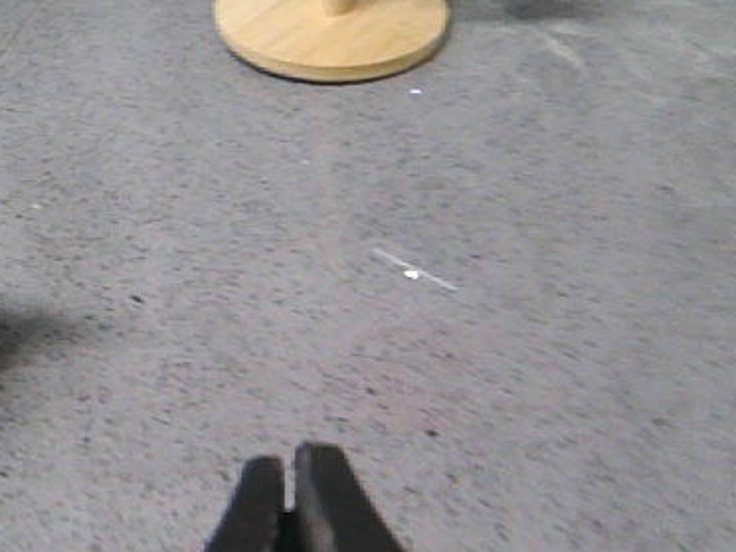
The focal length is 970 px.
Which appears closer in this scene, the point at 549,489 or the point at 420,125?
the point at 549,489

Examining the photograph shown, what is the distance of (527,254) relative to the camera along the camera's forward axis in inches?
15.43

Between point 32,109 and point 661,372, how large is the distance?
0.312 meters

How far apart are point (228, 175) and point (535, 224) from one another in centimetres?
13.4

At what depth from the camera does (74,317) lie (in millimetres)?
354

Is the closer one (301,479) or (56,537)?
(301,479)

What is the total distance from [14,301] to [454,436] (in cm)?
17.1

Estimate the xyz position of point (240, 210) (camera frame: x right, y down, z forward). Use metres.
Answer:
(-0.054, -0.028, 0.408)

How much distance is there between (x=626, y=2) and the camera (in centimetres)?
56.9

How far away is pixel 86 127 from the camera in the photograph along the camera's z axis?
1.492 ft

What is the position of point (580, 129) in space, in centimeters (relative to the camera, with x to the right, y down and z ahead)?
(9.9, -6.8, 46.5)

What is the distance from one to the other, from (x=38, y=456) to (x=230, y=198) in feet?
0.493

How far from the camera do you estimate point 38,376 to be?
33.0 centimetres

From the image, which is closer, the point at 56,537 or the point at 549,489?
the point at 56,537

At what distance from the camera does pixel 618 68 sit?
0.511 m

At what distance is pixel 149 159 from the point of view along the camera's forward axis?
1.430 ft

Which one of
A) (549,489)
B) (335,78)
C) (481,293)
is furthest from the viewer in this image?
(335,78)

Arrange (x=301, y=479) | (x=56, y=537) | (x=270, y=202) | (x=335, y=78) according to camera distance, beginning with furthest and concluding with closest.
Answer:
(x=335, y=78), (x=270, y=202), (x=56, y=537), (x=301, y=479)

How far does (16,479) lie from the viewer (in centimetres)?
29.7

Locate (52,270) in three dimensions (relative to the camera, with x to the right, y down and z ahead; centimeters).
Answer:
(-12.4, -0.2, 37.4)

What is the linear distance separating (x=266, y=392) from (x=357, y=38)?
0.241 metres

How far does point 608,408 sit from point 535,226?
9.9 cm

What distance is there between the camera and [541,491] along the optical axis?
30.3 cm
